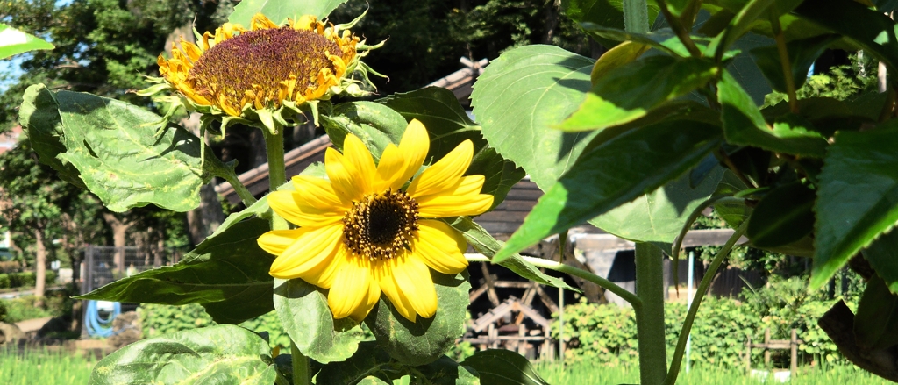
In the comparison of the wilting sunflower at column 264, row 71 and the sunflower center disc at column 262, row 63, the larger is the wilting sunflower.
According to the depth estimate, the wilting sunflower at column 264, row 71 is 82 cm from the camera.
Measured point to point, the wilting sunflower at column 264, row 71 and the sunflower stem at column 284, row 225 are 10 cm apart.
